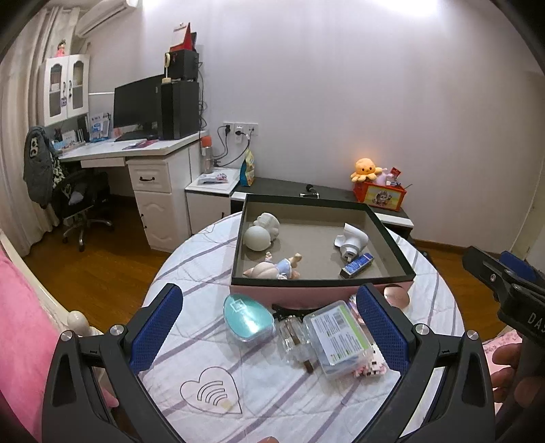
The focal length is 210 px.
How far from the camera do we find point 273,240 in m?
0.38

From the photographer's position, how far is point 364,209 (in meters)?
0.45

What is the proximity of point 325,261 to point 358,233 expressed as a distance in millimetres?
78

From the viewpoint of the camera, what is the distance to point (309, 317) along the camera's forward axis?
9.37 inches

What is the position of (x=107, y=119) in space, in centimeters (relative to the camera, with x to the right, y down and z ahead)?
(-148.9, -97.7, 134.1)

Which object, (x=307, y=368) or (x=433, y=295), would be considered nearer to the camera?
(x=307, y=368)

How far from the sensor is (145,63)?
107.9 centimetres

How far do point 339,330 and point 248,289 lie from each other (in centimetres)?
12.2

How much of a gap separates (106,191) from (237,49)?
4.882 ft

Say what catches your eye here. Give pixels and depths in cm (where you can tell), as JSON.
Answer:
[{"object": "small doll", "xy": [272, 269], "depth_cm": 28.7}, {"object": "blue packet", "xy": [356, 265], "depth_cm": 33.2}, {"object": "teal egg-shaped case", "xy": [246, 319], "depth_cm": 22.6}, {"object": "clear bottle", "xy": [293, 336]}, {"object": "white desk", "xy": [136, 150], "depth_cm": 93.9}, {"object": "clear labelled box", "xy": [337, 338]}]

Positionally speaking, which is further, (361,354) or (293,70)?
(293,70)

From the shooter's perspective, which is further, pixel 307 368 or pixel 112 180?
pixel 112 180

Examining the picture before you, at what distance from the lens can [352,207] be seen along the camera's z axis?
45.0cm

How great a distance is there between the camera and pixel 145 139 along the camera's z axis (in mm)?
1157

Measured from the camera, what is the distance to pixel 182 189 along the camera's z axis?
1182 millimetres

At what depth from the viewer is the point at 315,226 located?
449 mm

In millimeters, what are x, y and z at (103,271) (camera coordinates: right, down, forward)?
(-1120, 326, 1086)

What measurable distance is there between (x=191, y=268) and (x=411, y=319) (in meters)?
0.37
